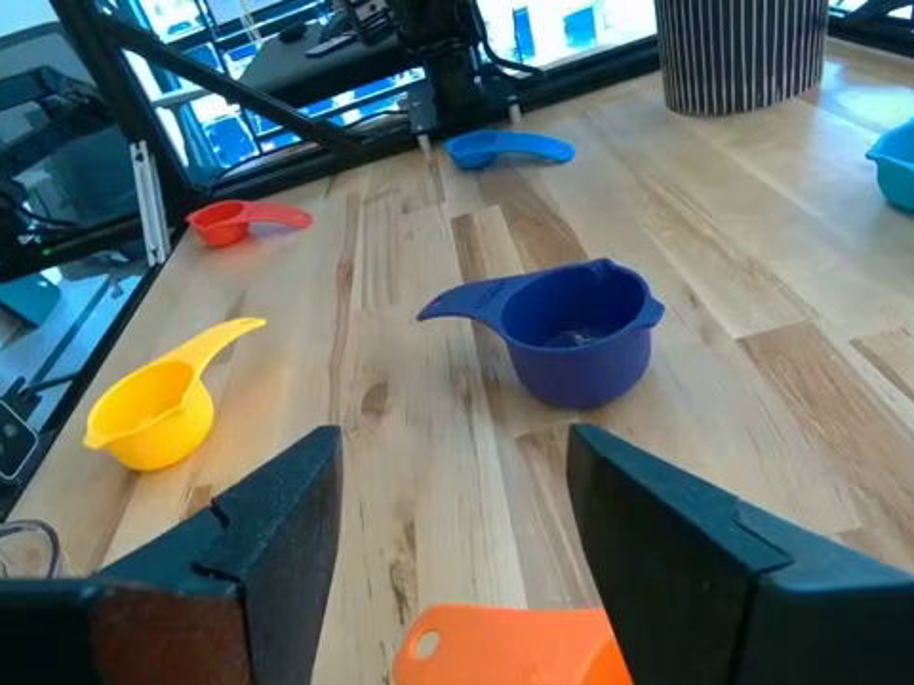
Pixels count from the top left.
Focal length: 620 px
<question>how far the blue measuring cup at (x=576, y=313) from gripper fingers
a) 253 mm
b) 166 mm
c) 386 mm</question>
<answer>a</answer>
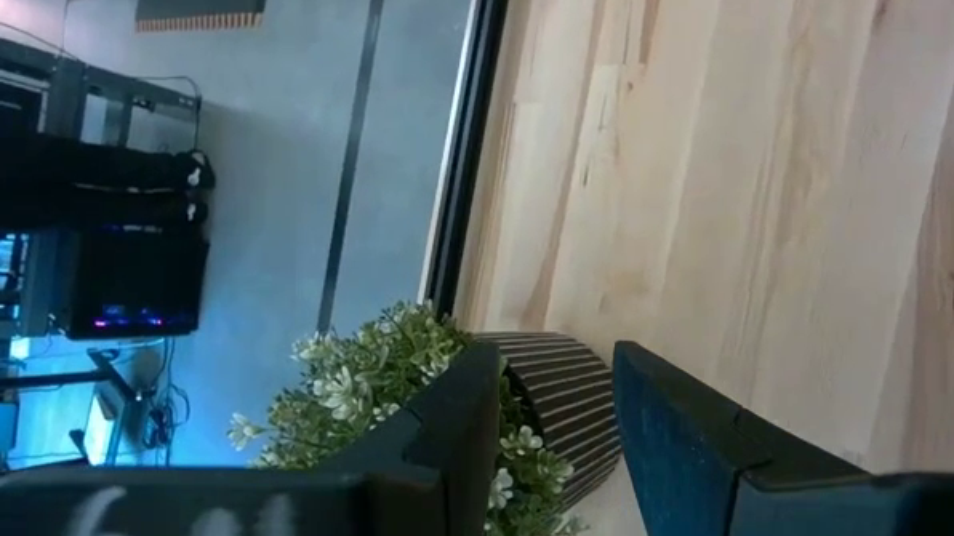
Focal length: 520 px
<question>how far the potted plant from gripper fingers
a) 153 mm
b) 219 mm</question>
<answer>a</answer>
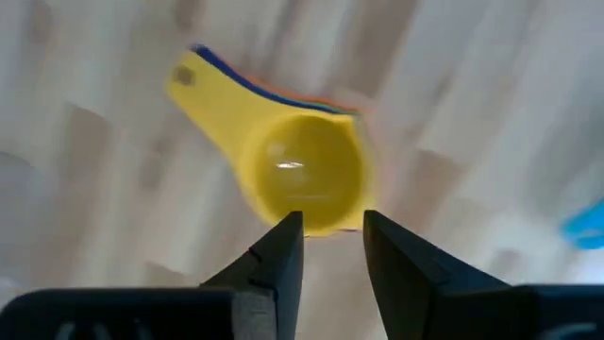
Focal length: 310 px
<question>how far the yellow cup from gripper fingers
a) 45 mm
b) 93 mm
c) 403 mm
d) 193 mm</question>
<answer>b</answer>
